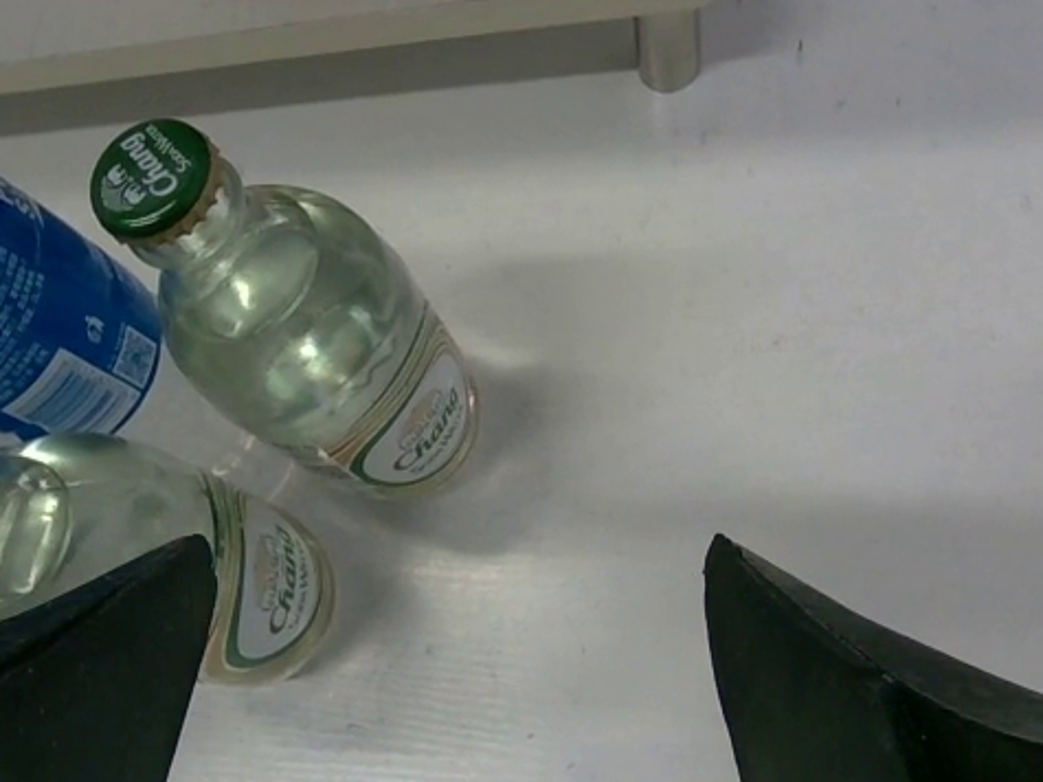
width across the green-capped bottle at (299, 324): 58 millimeters
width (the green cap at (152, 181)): 27 millimeters
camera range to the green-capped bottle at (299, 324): 201 millimeters
